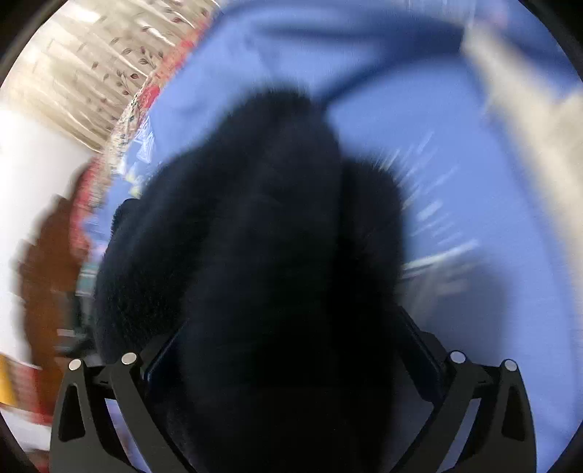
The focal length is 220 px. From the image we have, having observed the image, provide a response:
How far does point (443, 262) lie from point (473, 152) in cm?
8.0

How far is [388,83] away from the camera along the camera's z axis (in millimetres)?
160

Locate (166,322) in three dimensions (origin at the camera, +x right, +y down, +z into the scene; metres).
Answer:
(-0.060, 0.035, 0.090)

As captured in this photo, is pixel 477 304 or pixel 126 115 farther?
pixel 126 115

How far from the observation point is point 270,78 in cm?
20.0

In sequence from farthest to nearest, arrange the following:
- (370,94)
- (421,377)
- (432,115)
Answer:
(370,94) → (432,115) → (421,377)

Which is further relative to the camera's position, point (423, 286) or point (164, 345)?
point (423, 286)

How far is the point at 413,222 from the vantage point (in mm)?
119

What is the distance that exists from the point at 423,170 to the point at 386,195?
33 mm

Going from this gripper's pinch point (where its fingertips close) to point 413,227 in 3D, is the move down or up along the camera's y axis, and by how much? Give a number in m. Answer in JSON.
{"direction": "up", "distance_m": 0.049}

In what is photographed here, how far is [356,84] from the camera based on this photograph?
0.589 feet

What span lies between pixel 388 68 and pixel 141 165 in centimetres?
46.6

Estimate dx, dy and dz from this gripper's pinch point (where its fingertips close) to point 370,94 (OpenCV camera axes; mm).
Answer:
(74, -186, 40)

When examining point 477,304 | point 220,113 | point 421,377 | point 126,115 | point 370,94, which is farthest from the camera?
point 126,115

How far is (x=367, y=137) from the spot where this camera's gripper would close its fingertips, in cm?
14.3

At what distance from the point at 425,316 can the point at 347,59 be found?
0.783ft

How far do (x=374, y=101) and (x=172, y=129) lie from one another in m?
0.309

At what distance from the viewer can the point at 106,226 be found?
1.826ft

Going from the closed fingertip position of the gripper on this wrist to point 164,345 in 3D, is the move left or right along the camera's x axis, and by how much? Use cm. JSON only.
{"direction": "left", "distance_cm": 5.3}

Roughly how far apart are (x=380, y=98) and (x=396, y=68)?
0.053 m

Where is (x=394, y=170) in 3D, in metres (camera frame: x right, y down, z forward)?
(0.070, -0.054, 0.136)

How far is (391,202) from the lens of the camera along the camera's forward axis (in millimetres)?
130

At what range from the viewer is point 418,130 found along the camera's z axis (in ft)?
0.435

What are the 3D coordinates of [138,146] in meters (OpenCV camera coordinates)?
(-0.328, -0.217, 0.358)

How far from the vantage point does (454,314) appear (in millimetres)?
93

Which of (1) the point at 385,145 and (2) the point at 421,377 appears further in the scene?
(1) the point at 385,145

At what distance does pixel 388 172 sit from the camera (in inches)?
5.44
